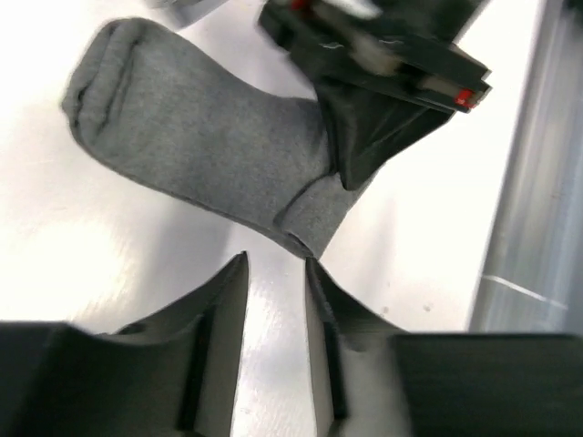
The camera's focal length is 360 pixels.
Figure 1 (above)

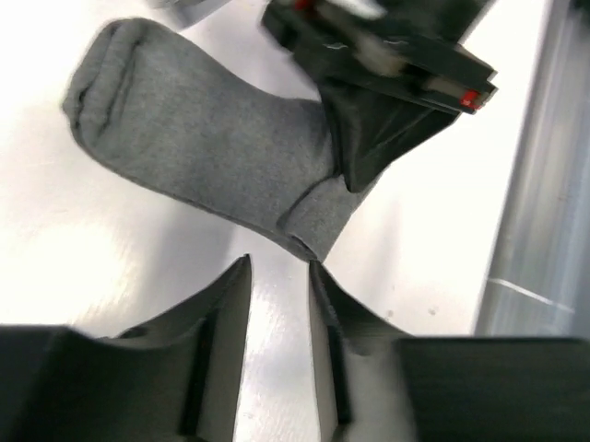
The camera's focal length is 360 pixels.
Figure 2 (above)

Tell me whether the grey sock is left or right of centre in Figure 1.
left

